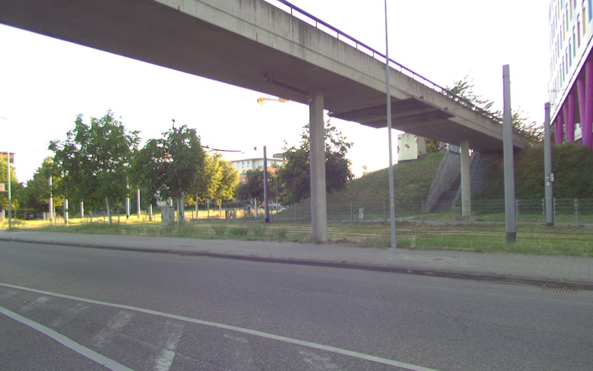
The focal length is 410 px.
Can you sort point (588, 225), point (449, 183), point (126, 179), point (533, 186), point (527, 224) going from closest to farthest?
1. point (588, 225)
2. point (527, 224)
3. point (126, 179)
4. point (533, 186)
5. point (449, 183)

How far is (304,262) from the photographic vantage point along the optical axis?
11.0 metres

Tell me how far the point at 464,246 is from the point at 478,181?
26.7 m

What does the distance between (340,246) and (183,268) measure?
19.0 feet

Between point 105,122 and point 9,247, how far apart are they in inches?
442

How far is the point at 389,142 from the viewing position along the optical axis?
13209 mm

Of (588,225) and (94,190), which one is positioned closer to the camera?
(588,225)

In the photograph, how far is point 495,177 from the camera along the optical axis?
35.4 metres

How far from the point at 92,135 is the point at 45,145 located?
2737mm

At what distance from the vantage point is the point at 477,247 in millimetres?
11809

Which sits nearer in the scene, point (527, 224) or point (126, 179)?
point (527, 224)

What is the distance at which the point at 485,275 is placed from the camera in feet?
27.4

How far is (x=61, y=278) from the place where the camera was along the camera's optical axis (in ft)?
28.5

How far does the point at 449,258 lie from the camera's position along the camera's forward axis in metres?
10.6

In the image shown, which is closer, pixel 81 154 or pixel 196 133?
pixel 196 133

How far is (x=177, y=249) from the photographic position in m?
14.8

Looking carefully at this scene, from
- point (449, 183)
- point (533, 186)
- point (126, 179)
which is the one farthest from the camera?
point (449, 183)

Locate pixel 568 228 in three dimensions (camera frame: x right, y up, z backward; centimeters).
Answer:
(1302, -201, -1956)

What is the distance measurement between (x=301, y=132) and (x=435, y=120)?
14.4 meters

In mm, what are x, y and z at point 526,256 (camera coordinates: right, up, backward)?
(5853, -1760, -10382)

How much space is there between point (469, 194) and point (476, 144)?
5497 mm

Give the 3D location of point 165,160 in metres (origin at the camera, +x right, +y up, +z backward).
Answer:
(-7.22, 1.35, -22.46)

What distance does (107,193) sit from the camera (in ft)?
84.0
